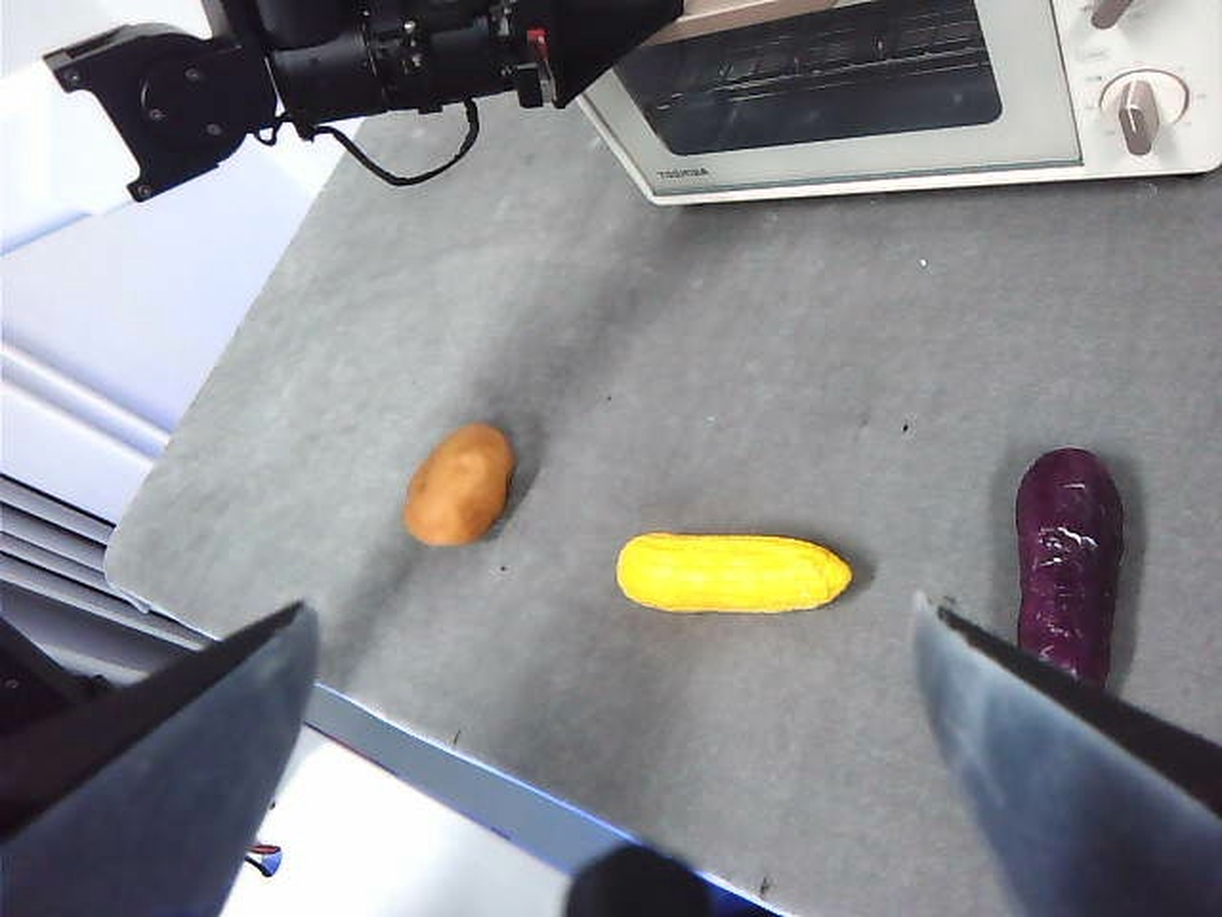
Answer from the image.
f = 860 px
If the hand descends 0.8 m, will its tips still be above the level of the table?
no
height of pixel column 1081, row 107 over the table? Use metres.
0.079 m
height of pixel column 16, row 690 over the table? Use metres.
0.174 m
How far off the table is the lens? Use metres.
0.427 m
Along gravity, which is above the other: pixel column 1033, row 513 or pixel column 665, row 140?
pixel column 665, row 140
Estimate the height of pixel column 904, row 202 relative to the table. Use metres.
0.000 m
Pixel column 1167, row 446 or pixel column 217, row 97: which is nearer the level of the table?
pixel column 1167, row 446
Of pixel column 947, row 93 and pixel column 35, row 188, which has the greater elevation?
pixel column 35, row 188
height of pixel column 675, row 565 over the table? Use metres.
0.039 m
